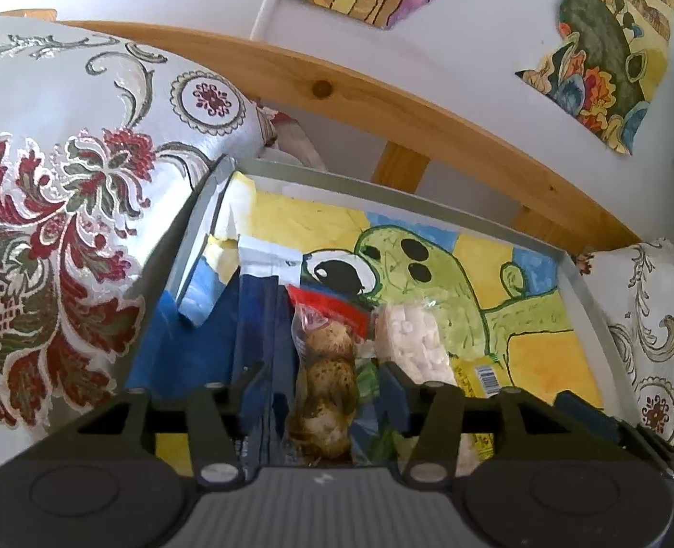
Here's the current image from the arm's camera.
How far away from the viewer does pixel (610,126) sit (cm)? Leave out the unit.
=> 36.7
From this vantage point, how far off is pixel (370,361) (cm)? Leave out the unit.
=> 20.6
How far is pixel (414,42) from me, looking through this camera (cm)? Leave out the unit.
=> 33.7
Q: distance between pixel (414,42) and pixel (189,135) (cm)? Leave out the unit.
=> 28.4
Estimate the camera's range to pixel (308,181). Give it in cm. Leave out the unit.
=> 27.2
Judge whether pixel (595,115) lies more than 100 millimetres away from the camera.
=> Yes
